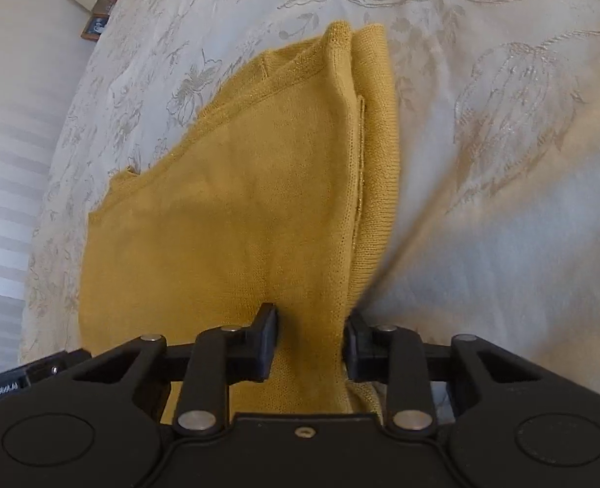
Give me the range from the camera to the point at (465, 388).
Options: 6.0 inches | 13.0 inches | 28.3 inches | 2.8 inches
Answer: 2.8 inches
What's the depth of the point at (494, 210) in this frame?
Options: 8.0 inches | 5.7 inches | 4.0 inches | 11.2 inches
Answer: 4.0 inches
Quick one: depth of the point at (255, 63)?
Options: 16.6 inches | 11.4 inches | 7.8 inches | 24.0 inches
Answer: 7.8 inches
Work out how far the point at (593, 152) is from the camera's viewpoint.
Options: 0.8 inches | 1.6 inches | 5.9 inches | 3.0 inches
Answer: 3.0 inches
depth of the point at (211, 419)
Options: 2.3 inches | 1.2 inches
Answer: 2.3 inches
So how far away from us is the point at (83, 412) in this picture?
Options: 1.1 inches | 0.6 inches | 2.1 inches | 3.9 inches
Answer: 2.1 inches
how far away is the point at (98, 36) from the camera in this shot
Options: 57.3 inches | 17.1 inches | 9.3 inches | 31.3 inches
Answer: 57.3 inches
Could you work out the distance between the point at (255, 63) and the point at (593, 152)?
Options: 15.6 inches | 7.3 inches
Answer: 7.3 inches
